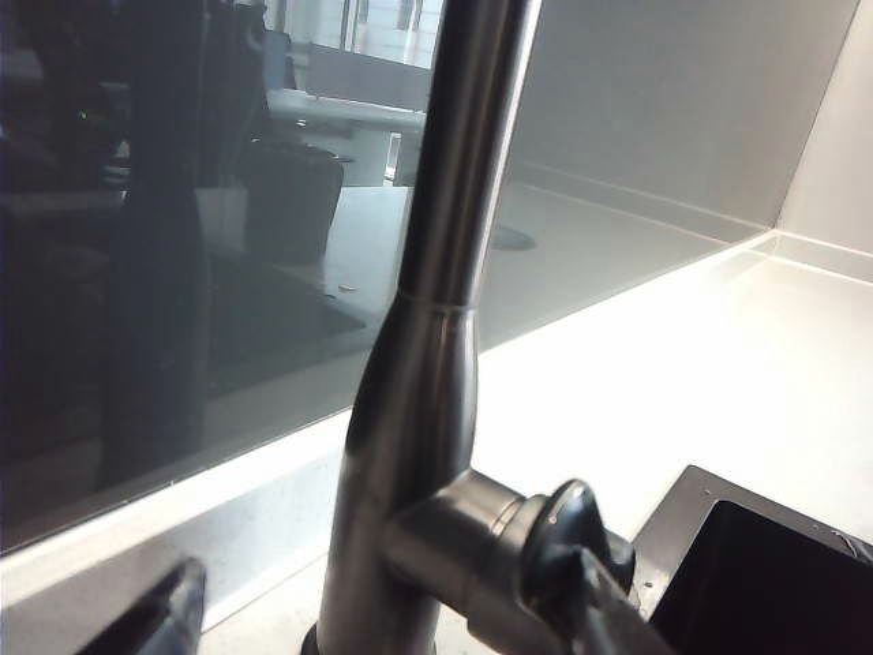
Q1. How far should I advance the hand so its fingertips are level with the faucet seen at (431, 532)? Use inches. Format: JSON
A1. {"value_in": 2.5}

